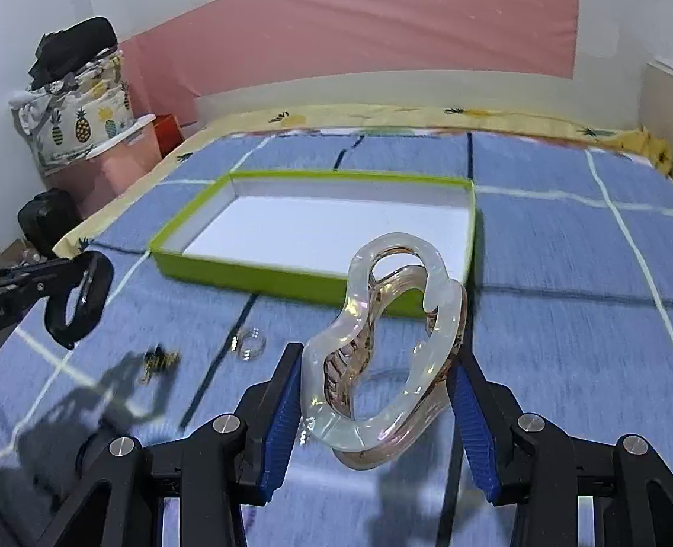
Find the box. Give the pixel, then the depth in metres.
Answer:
(283, 274), 0.264 metres

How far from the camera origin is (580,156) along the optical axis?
387 mm

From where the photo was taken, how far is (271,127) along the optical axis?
1.425 metres

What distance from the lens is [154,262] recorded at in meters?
0.349

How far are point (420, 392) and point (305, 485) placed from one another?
0.111 meters

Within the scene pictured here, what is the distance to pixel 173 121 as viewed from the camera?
1.580 m

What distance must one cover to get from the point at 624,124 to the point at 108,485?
1651 millimetres

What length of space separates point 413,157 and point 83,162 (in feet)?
4.514

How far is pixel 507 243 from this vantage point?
292mm

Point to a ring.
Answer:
(249,343)

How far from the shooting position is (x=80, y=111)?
40.87 inches

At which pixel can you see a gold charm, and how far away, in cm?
(159,360), 24.1 cm

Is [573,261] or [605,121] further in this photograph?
[605,121]

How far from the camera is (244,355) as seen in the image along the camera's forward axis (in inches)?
9.61

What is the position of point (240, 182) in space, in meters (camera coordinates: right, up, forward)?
(-0.116, 0.107, 0.417)

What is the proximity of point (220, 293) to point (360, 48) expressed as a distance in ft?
4.362

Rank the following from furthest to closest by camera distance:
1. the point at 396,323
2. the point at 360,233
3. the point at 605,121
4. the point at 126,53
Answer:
the point at 126,53 → the point at 605,121 → the point at 360,233 → the point at 396,323

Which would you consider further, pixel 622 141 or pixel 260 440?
pixel 622 141

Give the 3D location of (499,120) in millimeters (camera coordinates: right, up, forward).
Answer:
(607, 585, 1198)

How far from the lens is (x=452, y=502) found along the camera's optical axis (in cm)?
15.0
